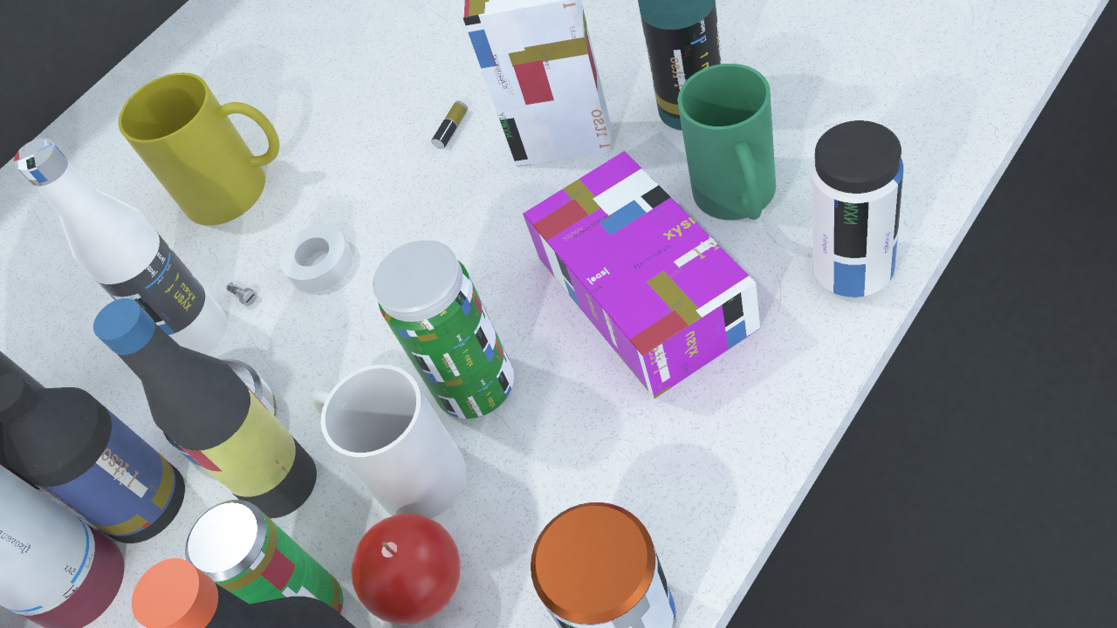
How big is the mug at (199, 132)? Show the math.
True size ≈ 13.9 cm
Edge pixels: (157, 79), (255, 203)
Size in pixels = √((255 - 157)² + (203 - 79)²) = 158 px
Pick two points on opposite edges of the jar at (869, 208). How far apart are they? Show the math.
True size ≈ 5.8 cm
Edge pixels: (812, 208), (900, 208)
Size in pixels = 900 - 812 = 88 px
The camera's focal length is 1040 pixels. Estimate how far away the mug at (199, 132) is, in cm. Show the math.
Depth = focal length × true size / size in pixels = 1040 × 13.9 / 158 = 91.5 cm
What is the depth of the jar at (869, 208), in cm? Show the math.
Depth = focal length × true size / size in pixels = 1040 × 5.8 / 88 = 68.5 cm
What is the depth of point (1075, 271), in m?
1.670
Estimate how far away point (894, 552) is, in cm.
148.1
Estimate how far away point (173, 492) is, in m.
0.806
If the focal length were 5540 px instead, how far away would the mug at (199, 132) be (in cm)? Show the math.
Depth = focal length × true size / size in pixels = 5540 × 13.9 / 158 = 487.4 cm
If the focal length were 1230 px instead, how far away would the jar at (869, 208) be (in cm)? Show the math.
Depth = focal length × true size / size in pixels = 1230 × 5.8 / 88 = 81.1 cm
